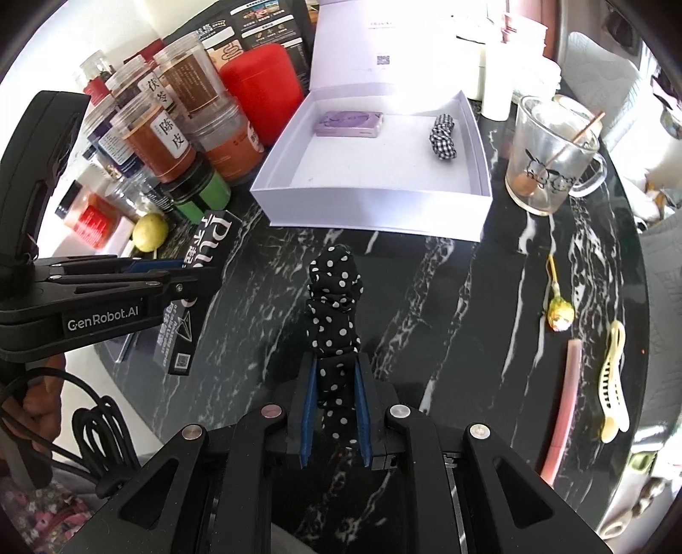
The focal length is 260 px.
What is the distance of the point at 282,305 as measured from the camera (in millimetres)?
245

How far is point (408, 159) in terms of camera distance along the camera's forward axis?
27.9 cm

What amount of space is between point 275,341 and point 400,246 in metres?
0.145

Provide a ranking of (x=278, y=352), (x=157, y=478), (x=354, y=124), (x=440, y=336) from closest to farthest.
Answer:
(x=157, y=478), (x=440, y=336), (x=278, y=352), (x=354, y=124)

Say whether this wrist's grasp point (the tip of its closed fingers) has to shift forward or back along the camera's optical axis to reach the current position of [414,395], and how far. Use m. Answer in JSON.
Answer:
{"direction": "forward", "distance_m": 0.058}

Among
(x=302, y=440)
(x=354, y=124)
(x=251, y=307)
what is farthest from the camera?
(x=354, y=124)

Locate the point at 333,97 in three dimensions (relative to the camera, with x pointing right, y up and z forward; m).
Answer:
(-0.002, 0.288, 0.314)

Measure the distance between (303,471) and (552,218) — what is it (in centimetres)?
35.6

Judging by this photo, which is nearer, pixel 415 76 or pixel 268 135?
pixel 415 76

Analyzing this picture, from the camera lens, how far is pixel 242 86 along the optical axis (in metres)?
0.250

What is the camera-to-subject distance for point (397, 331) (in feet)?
0.691

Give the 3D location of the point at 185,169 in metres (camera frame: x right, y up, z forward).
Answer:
(-0.182, 0.147, 0.256)

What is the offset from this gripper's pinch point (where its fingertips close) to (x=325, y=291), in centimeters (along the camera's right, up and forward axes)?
(-0.6, 3.6, -0.7)

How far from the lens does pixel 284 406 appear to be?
0.078 m

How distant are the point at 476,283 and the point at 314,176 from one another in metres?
0.221

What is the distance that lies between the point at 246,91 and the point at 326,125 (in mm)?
124

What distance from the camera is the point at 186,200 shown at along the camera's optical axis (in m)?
0.272

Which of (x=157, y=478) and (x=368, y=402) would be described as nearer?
(x=157, y=478)

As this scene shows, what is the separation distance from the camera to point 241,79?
24.0cm

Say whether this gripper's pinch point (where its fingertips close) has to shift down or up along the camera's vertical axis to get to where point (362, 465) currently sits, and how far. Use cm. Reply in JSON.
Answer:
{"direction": "down", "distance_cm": 10.1}

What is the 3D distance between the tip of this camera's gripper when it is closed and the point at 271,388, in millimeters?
114

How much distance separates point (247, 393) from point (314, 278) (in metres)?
0.154

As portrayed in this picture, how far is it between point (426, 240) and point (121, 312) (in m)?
0.240

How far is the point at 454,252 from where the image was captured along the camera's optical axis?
0.738ft

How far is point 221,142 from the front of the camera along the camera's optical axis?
26.6 centimetres

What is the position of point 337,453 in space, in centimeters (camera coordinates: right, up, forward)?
(0.1, -13.0, 18.2)

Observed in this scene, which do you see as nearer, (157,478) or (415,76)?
(157,478)
